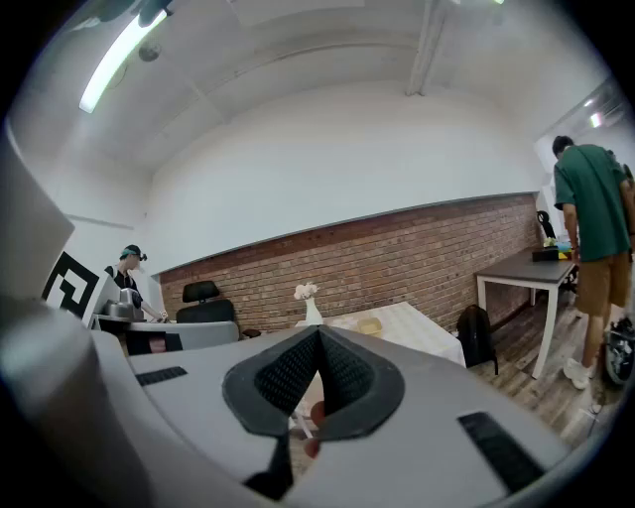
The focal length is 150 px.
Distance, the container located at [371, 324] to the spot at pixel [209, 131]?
105.3 inches

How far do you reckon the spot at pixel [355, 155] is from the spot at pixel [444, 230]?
40.2 inches

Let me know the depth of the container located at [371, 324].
29.2 inches

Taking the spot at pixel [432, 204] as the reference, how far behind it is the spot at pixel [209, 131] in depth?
12.5 inches

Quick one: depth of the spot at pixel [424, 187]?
40.2 inches

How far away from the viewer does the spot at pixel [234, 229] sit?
48.1 inches

